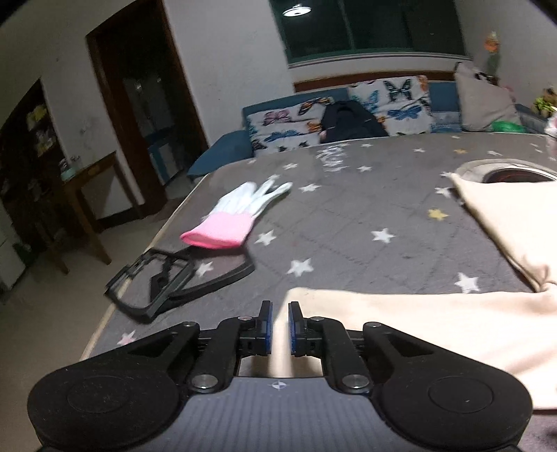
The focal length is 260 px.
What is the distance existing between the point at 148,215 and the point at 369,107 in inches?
88.66

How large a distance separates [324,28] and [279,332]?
9.172 feet

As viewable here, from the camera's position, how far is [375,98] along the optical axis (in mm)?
1473

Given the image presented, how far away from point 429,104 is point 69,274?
338.9 cm

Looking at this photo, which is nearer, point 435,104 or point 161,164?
point 435,104

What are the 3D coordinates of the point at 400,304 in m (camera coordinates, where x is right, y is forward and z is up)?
(0.087, 0.170, -0.043)

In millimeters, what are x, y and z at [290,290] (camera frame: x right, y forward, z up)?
(9, 211, -38)

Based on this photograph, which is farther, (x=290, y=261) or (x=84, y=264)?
(x=84, y=264)

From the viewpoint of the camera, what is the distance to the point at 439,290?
0.175 meters

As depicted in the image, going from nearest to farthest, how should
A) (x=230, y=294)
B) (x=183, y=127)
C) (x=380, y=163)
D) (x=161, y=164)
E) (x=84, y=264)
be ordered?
1. (x=230, y=294)
2. (x=380, y=163)
3. (x=84, y=264)
4. (x=161, y=164)
5. (x=183, y=127)

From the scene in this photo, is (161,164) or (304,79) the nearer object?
(304,79)

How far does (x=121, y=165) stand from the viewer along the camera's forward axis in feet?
6.799

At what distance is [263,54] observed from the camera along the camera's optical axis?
1544 millimetres

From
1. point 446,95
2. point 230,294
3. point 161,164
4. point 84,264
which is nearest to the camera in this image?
point 230,294

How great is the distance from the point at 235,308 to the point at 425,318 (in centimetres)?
15.3

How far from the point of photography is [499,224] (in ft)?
0.656

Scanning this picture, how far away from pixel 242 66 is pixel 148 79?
92.67 inches

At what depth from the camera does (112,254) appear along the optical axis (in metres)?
1.950

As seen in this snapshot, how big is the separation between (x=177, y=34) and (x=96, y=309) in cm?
212.1

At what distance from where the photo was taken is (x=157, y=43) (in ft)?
7.693

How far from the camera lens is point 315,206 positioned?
12.88 inches

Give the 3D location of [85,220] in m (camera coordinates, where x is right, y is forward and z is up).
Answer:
(-1.523, 1.594, 0.190)

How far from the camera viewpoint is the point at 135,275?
29.5 centimetres
